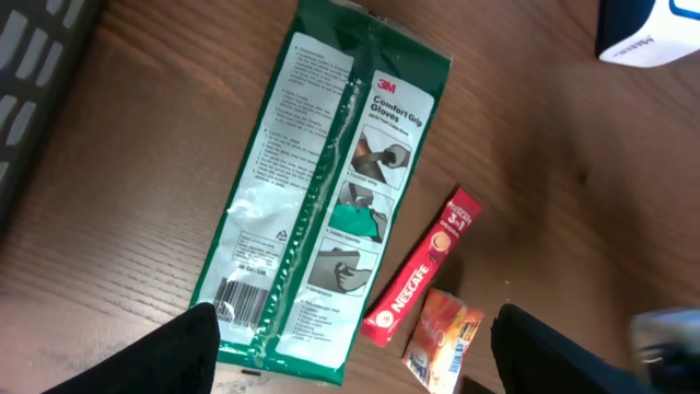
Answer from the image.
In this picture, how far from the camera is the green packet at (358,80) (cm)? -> 28.3
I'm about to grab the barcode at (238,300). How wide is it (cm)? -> 3.6
